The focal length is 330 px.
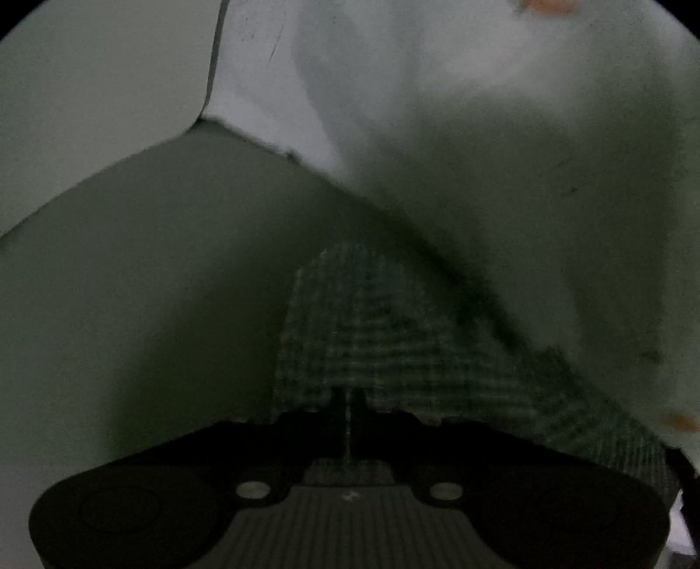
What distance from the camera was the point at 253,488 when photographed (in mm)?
60

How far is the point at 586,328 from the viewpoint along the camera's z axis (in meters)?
0.288

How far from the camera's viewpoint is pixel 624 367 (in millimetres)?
274

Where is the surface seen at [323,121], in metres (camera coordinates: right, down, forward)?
(-0.027, -0.212, 0.327)

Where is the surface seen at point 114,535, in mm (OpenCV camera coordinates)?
(-42, 41, 37)

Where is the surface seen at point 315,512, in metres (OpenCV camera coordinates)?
(-0.006, 0.039, 0.054)

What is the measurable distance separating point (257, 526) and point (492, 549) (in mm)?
42

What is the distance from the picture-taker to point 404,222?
0.356 meters

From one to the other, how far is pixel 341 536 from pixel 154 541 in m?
0.034

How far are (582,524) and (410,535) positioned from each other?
34 mm

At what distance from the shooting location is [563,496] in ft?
0.162

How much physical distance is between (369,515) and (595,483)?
52mm

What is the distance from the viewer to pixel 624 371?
0.906ft

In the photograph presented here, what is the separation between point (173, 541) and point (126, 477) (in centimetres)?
2.4

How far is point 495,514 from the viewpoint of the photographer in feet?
0.162

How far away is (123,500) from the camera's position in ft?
0.154

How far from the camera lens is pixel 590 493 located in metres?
0.048

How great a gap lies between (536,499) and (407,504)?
27 mm
